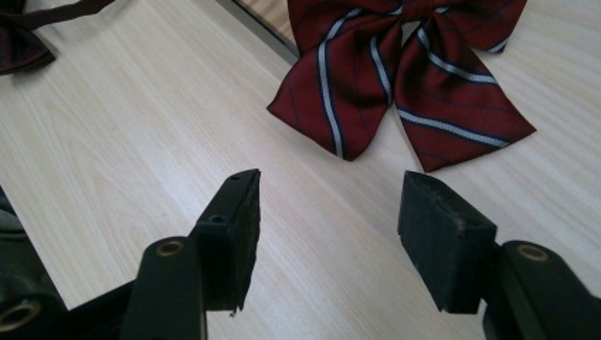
Between the point at column 333, row 51 and the point at column 550, row 264, the object deeper in the scene is the point at column 333, row 51.
Ranking the point at column 515, row 102 and the point at column 70, row 46 by depth, the farther comes out as the point at column 70, row 46.
The point at column 95, row 240 sits 9 inches from the camera.
The point at column 182, row 104 has a depth from the camera of 9 inches.
The point at column 95, row 240 and the point at column 550, row 264 sit about 10 inches from each other.
The point at column 367, row 180 is at a depth of 7 inches.
